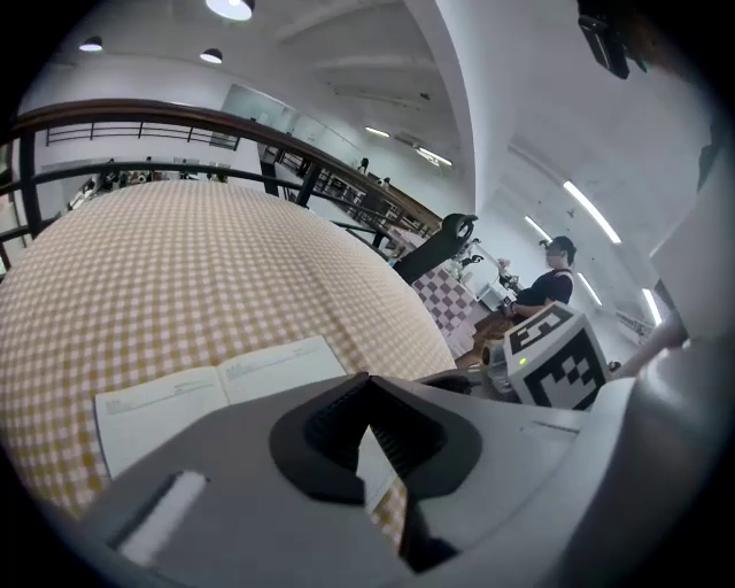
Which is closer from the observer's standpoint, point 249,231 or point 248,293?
point 248,293

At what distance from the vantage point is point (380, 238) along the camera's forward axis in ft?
4.543

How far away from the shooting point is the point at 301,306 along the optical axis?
0.294 m

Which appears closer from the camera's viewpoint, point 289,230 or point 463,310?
point 289,230

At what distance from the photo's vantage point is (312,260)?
41.3 centimetres

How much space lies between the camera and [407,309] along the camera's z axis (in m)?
0.495

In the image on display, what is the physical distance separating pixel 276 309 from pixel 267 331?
45mm

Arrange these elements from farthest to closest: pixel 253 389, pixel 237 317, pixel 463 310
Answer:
pixel 463 310 > pixel 237 317 > pixel 253 389

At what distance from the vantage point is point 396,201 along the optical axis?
1661mm

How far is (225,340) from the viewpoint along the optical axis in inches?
7.05

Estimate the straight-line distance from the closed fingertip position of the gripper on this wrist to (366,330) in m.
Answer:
0.230

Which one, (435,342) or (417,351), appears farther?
(435,342)

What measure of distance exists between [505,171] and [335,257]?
6227mm

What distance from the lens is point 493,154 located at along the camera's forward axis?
256.8 centimetres

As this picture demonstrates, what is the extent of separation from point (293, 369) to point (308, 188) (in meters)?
1.045

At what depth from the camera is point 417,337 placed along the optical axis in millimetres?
418

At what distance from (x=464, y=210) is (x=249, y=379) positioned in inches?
292.04

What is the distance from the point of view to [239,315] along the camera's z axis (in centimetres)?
21.4

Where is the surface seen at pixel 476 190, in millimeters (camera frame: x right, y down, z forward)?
(2466, -2290, 3254)

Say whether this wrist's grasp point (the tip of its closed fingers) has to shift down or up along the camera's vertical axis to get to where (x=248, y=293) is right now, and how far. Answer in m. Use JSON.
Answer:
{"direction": "up", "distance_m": 0.048}

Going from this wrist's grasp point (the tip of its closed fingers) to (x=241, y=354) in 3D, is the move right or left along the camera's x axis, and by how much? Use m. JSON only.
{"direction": "left", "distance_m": 0.164}

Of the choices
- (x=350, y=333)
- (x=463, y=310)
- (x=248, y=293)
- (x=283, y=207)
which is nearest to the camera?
(x=248, y=293)

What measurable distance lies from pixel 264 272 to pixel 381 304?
278 millimetres

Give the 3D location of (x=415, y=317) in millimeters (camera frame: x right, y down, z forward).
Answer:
(135, 79, 484)

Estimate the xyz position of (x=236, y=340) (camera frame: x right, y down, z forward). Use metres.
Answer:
(-0.170, 0.065, 0.188)

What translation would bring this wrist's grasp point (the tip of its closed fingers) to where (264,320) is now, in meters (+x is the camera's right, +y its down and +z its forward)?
(-0.161, -0.008, 0.123)

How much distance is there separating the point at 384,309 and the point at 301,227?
0.364m
